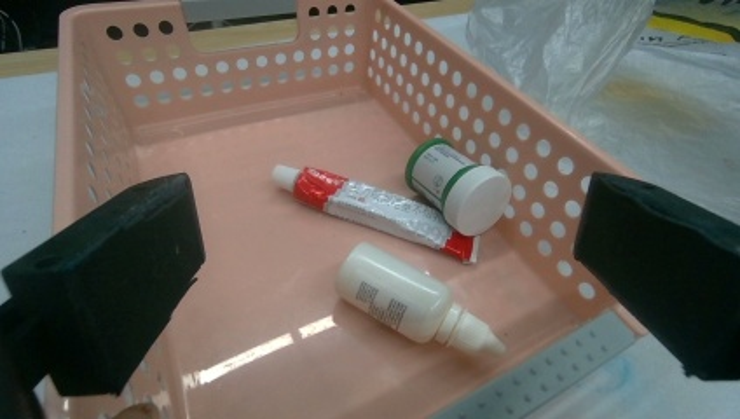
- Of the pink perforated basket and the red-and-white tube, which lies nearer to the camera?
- The red-and-white tube
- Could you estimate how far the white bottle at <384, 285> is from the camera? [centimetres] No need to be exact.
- 18 centimetres
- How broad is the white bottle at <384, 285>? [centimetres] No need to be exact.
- 3 centimetres
